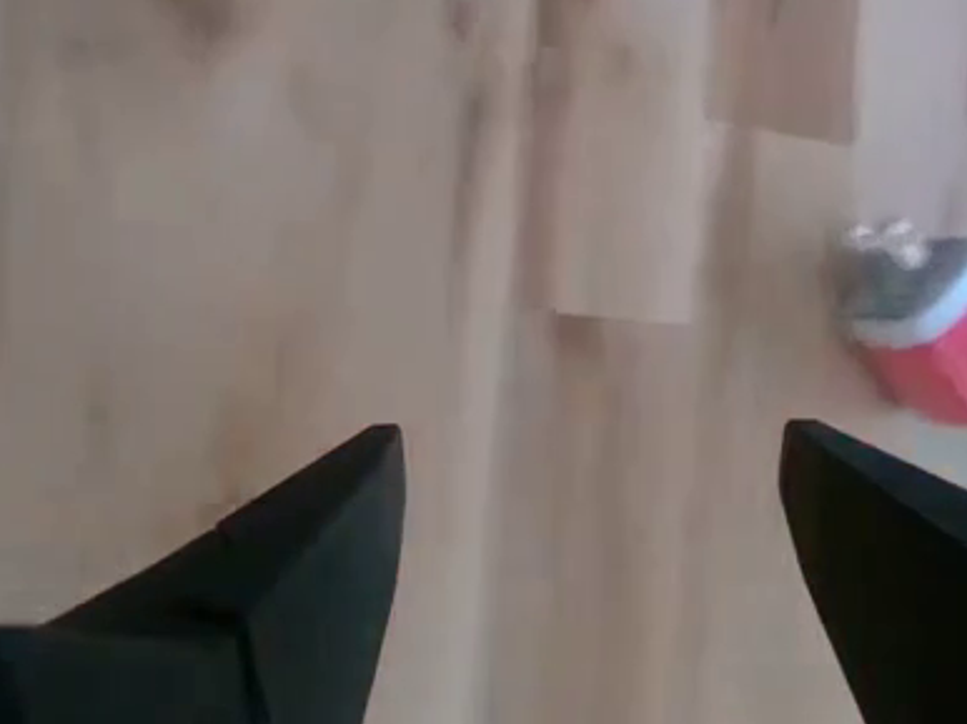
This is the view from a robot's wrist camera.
Given the gripper's current pointing direction, how far ahead of the fingertips is the pink plug? Answer in a sentence.
Along where the gripper points, the separation between its tips and the pink plug is 6 centimetres.
aim check on the pink plug, tolerance 3.7 centimetres
nope
